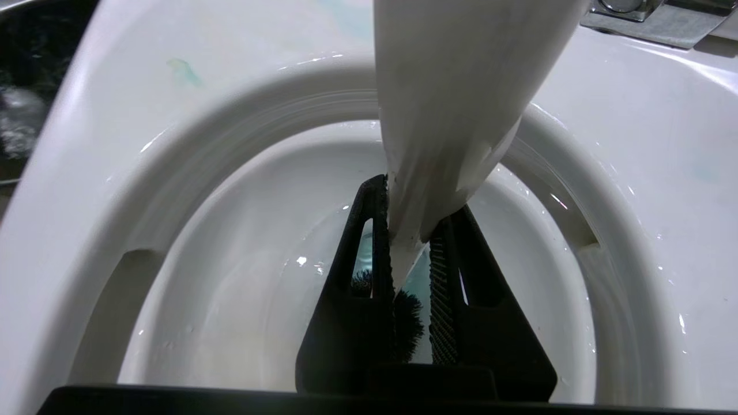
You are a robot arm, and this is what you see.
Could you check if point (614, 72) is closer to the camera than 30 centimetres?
Yes.
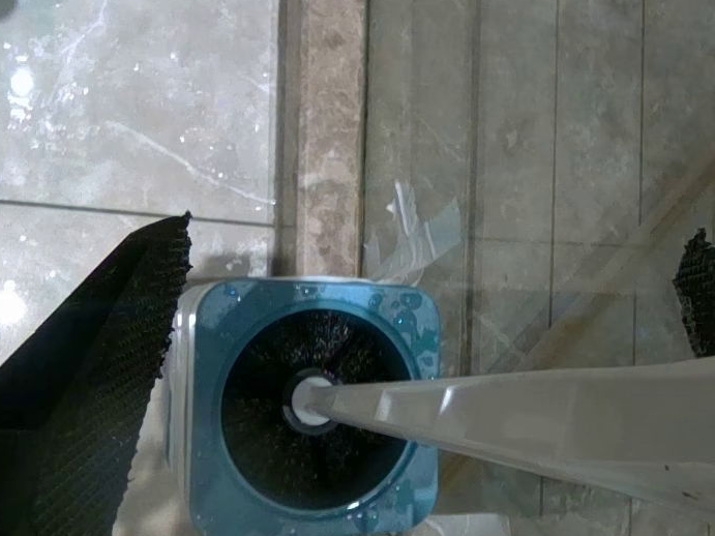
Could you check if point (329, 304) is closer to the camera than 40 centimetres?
Yes.
